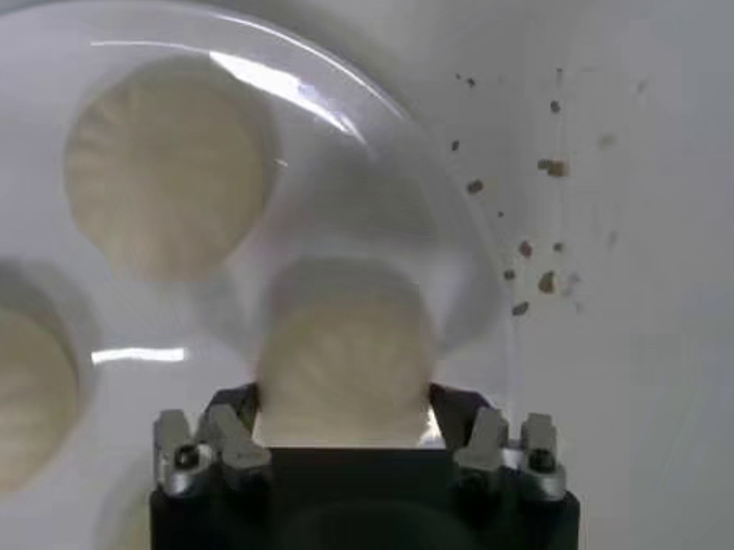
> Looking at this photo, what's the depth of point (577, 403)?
~27.7 centimetres
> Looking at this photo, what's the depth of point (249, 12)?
~23.4 centimetres
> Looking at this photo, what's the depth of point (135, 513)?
~23.6 centimetres
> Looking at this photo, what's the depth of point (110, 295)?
~22.8 centimetres
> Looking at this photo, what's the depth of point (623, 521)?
~28.7 centimetres
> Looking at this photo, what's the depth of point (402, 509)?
~13.8 centimetres
